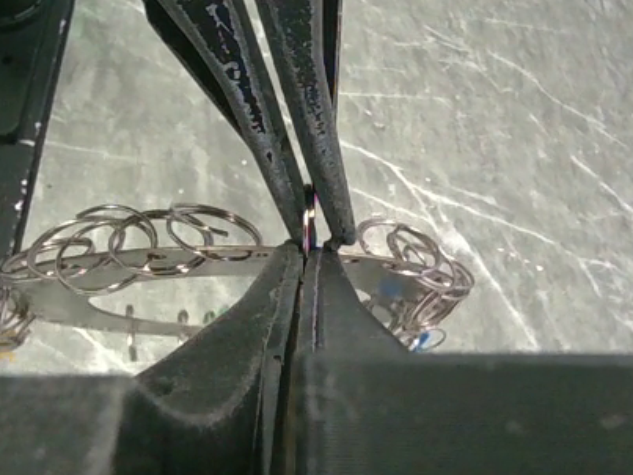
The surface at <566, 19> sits 0.565 m from the camera.
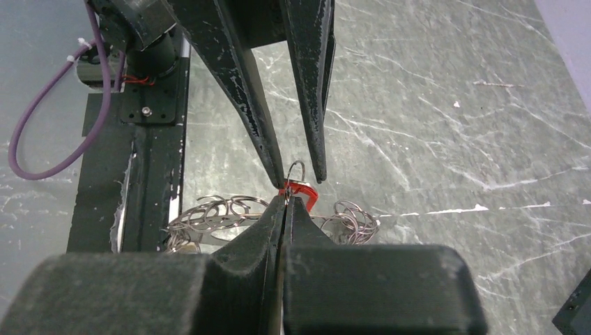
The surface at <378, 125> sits 0.467 m from the camera.
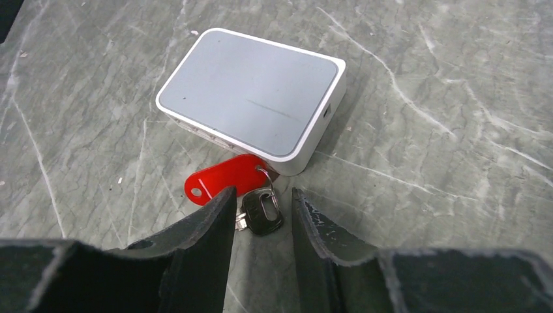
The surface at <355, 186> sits 0.150 m from the camera.
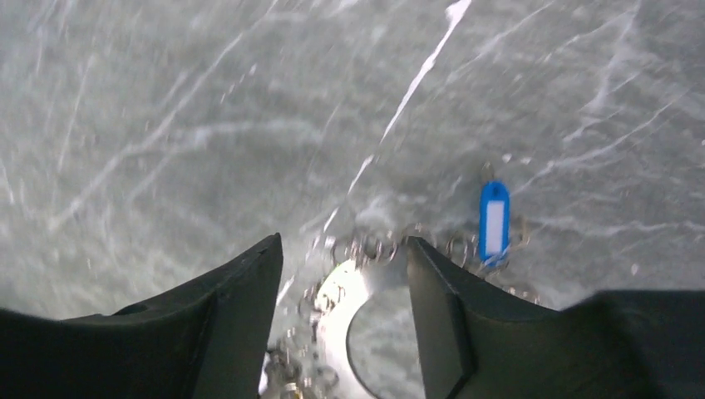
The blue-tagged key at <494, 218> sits 0.208 m from the camera.
